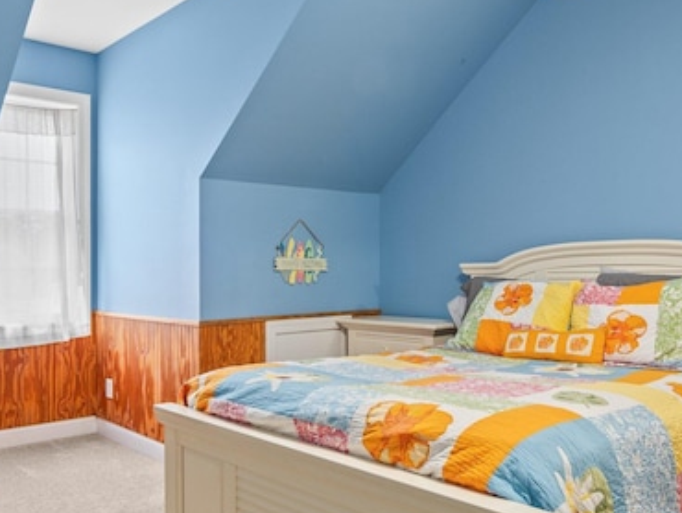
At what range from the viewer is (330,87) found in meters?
3.49

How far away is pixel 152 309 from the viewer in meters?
3.83

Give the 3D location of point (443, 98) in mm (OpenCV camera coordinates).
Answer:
(579, -912, 4034)

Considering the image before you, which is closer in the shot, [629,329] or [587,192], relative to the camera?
[629,329]

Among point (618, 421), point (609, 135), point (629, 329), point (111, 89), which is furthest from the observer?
point (111, 89)

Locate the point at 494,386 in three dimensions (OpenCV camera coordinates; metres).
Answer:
(0.47, 0.40, 2.16)

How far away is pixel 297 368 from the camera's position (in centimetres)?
245

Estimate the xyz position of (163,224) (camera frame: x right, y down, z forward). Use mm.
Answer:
(-1012, -183, 3752)

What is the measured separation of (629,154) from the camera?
134 inches

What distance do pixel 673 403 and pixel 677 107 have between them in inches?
68.6

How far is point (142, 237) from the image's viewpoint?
391cm

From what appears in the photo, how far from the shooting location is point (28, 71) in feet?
12.9

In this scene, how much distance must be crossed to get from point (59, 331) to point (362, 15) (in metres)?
2.52

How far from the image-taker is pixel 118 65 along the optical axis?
4072 millimetres

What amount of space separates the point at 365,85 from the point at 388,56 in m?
0.19

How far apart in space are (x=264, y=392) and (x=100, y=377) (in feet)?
8.31

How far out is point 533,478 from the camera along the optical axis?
1442 mm

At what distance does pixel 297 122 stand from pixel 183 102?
2.11ft

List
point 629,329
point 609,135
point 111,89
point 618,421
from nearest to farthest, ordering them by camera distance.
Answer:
point 618,421
point 629,329
point 609,135
point 111,89

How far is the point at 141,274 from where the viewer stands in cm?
392

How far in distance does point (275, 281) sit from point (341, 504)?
2.21 m

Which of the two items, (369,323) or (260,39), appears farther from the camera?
(369,323)

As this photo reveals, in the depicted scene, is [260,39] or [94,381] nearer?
[260,39]
